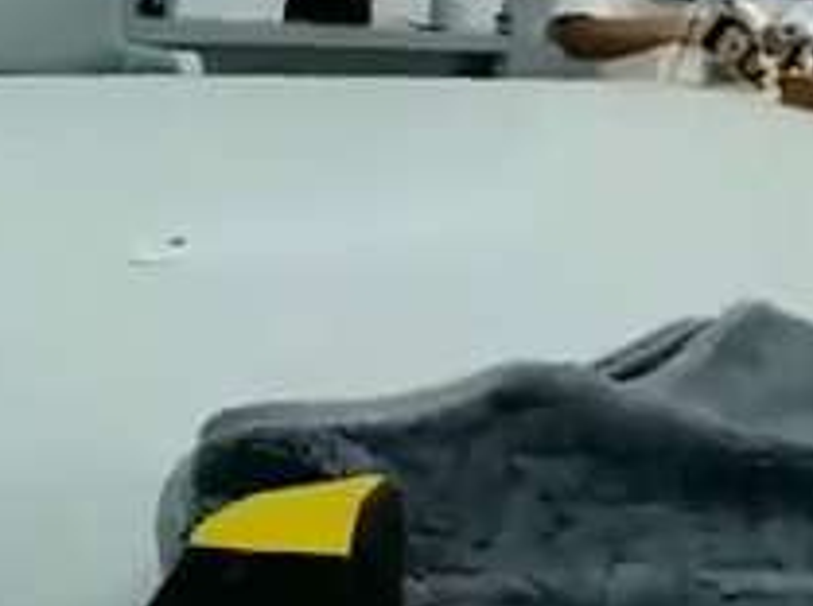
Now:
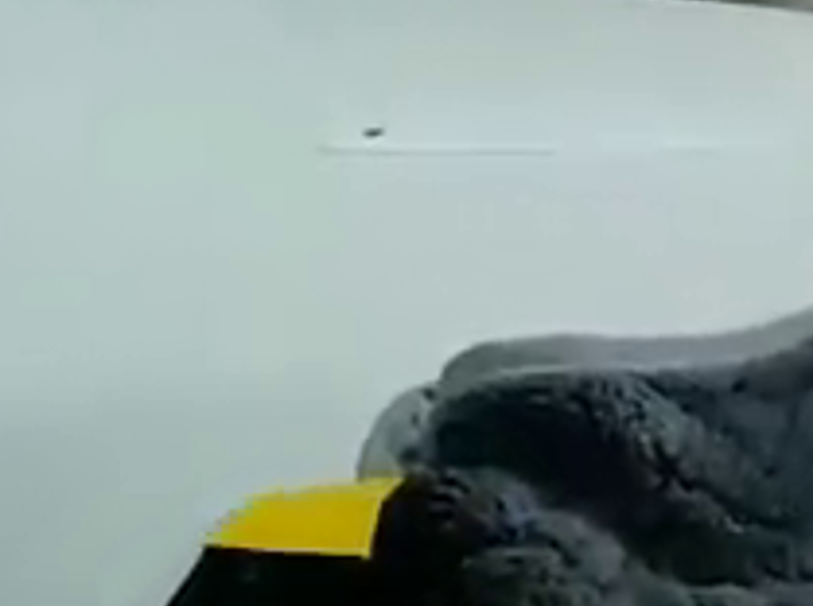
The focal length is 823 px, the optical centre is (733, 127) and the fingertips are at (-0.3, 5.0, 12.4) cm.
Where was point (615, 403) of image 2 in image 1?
[313, 447]
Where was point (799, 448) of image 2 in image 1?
[467, 478]
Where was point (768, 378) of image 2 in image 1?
[441, 426]
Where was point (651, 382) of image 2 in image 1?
[343, 432]
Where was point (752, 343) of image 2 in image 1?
[433, 399]
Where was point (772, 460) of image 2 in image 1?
[442, 487]
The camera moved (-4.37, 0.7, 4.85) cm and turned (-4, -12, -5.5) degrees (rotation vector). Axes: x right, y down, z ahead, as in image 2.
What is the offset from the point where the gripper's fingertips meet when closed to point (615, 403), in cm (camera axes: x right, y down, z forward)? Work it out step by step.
Match in image 1: (313, 447)
Lens distortion: too large to triangulate
Depth ≈ 12.5 cm
Right of the camera ≈ -1.9 cm
Down from the camera ≈ 4.4 cm
From the fingertips = (right, down, depth) - fingertips = (-1.9, 4.4, 12.5) - (-0.3, 5.0, 12.4) = (-1.6, -0.6, 0.1) cm
If I closed now, would that point be between the fingertips? yes
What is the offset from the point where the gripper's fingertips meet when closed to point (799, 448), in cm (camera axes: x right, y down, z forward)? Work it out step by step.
Match in image 1: (467, 478)
Lens distortion: too large to triangulate
Depth ≈ 14.1 cm
Right of the camera ≈ 1.2 cm
Down from the camera ≈ 5.8 cm
From the fingertips = (right, down, depth) - fingertips = (1.2, 5.8, 14.1) - (-0.3, 5.0, 12.4) = (1.5, 0.8, 1.7) cm
If I closed now, would that point be between the fingertips? no
